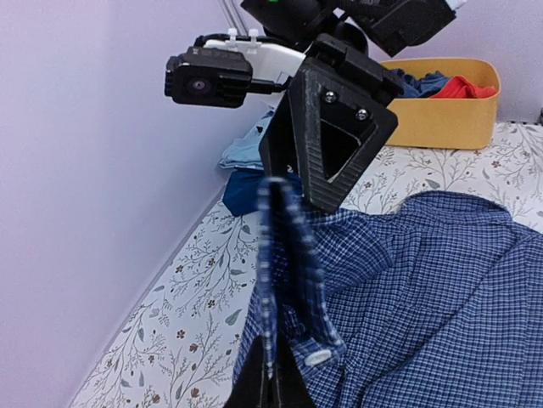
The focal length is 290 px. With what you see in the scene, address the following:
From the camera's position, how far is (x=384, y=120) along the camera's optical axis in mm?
159

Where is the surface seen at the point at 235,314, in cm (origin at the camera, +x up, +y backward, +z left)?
(-17.5, -41.7, 5.1)

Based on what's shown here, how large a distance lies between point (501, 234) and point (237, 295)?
1.332 feet

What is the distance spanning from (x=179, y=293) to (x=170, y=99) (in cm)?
39.2

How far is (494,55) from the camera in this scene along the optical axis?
17.13 inches

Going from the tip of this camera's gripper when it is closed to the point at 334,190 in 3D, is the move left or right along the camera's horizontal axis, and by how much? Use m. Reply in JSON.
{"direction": "right", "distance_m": 0.032}

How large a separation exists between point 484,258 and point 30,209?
0.68 m

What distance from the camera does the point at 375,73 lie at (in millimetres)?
158

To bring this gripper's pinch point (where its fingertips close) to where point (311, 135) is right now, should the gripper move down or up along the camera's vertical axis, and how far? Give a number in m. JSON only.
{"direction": "up", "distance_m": 0.085}

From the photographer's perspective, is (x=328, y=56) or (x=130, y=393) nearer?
(x=328, y=56)

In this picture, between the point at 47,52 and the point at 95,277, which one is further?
the point at 95,277

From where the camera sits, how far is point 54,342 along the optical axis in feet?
1.26

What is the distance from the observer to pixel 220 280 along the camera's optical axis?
0.48 metres

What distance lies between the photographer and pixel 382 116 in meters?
0.16

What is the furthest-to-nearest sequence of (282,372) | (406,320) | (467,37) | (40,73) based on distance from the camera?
(467,37) → (40,73) → (406,320) → (282,372)

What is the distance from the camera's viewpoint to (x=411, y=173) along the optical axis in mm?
479

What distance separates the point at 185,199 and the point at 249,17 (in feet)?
1.65

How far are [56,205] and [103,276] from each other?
0.16 m

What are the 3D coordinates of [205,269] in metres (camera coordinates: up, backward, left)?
(-0.127, -0.511, 0.116)

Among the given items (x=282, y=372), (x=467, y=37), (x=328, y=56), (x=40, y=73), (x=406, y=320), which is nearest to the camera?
(x=282, y=372)

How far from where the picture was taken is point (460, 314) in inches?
10.38

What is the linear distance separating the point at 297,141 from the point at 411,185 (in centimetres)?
38.8

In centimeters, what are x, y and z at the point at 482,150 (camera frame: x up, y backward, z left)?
(9.5, -44.0, -40.3)

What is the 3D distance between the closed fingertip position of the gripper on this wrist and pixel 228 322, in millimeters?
350

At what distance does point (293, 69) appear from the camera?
18.2 centimetres

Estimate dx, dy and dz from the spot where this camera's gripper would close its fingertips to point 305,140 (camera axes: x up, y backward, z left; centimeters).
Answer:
(8.2, -4.9, -1.8)

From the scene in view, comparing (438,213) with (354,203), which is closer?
(438,213)
